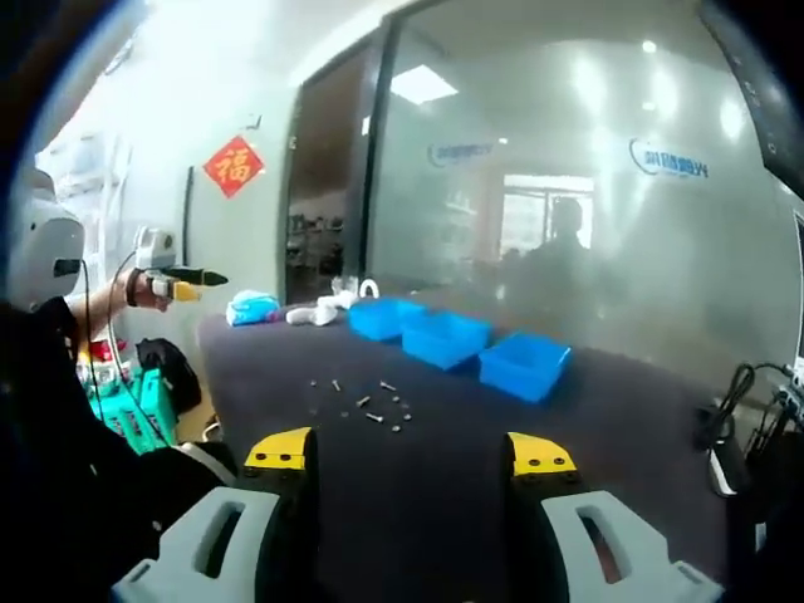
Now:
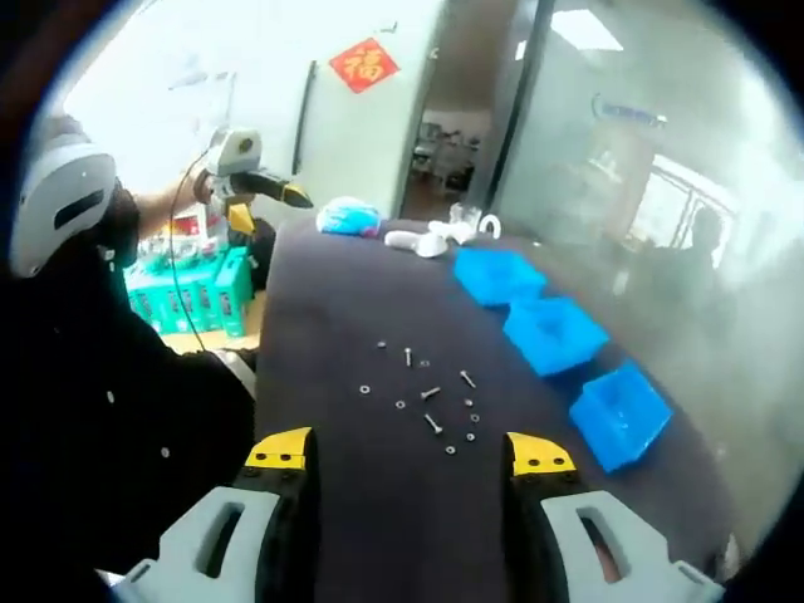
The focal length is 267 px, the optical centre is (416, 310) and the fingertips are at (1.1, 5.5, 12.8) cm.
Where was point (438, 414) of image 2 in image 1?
[376, 411]
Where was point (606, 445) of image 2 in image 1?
[522, 384]
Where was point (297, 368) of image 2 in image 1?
[253, 413]
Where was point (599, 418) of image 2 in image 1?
[508, 372]
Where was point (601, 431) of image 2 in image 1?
[515, 380]
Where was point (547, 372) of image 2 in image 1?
[449, 366]
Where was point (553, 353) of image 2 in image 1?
[449, 350]
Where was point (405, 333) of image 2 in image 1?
[328, 373]
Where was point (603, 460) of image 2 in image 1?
[527, 397]
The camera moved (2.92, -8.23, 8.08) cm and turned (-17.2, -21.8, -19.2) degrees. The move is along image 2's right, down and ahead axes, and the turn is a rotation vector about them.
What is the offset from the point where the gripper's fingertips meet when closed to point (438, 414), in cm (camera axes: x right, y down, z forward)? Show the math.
Same point in image 1: (376, 411)
Lens distortion: small
With the camera's turn undone = (376, 411) rotated by (17.2, 21.8, 19.2) degrees = (461, 326)
Disparity in y = 326 - 414 = -88 px
Pixels from centre = 326 - 310 = 16 px
Depth = (focal length * move down - pixels from centre * move ahead) / disparity = (267 * (-8.23) - 16 * 8.08) / (-88) = (-2197.41 - 129.28) / (-88) = -2326.69 / (-88) = 26.4 cm
Right of the camera ≈ 2.3 cm
Down from the camera ≈ 11.0 cm
From the fingertips = (right, down, depth) - fingertips = (2.3, 11.0, 26.4) - (1.1, 5.5, 12.8) = (1.2, 5.5, 13.6) cm
Between the fingers? no
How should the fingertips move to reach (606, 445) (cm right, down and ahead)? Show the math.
Same point in image 1: (522, 384)
Lens distortion: too large to triangulate
Depth by eye ≈ 22.5 cm
Right of the camera ≈ 22.4 cm
Down from the camera ≈ 16.0 cm
From the fingertips = (right, down, depth) - fingertips = (22.4, 16.0, 22.5) - (1.1, 5.5, 12.8) = (21.3, 10.5, 9.7) cm
Between the fingers? no
